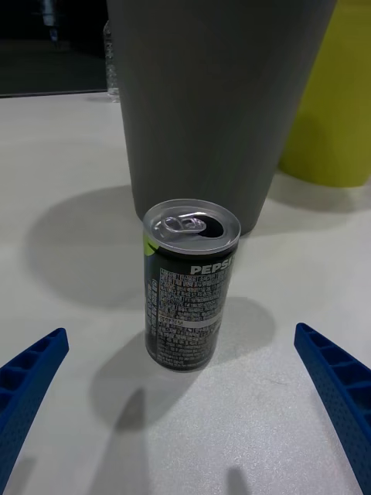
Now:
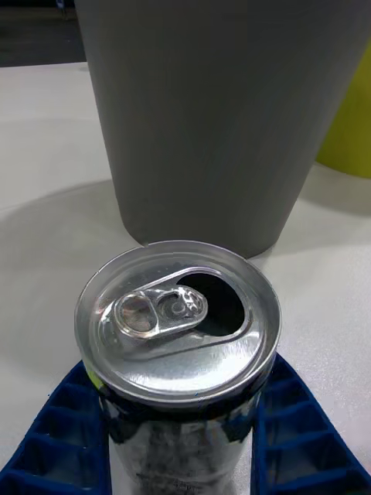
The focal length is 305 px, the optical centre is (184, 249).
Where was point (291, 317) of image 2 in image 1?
[264, 274]
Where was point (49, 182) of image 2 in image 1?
[74, 187]
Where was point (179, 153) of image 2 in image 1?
[183, 158]
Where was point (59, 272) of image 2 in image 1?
[93, 248]
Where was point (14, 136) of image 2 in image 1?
[39, 153]
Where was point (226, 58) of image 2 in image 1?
[214, 98]
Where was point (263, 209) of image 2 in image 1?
[241, 199]
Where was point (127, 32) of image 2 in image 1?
[153, 83]
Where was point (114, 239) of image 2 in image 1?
[131, 226]
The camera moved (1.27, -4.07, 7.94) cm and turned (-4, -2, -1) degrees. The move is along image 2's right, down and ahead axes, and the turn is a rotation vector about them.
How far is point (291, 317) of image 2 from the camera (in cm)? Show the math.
Match in image 1: (264, 274)
Lens distortion: small
Without the rotation = (264, 274) rotated by (4, 2, 1) degrees = (275, 254)
Shift in y = 254 − 317 = -63 px
Pixels from centre = 254 − 249 = 5 px
Depth = (focal length × move down − pixels from centre × move ahead) / shift = (305 × (-4.07) − 5 × 7.94) / (-63) = (-1241.35 − 39.7) / (-63) = -1281.05 / (-63) = 20.3 cm
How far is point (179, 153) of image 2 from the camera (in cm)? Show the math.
Match in image 1: (183, 158)
Lens distortion: small
Without the rotation = (183, 158) rotated by (4, 2, 1) degrees = (196, 134)
Shift in y = 134 − 153 = -19 px
Pixels from centre = 134 − 249 = -115 px
Depth = (focal length × move down − pixels from centre × move ahead) / shift = (305 × (-4.07) − (-115) × 7.94) / (-19) = (-1241.35 − (-913.1)) / (-19) = -328.25 / (-19) = 17.3 cm
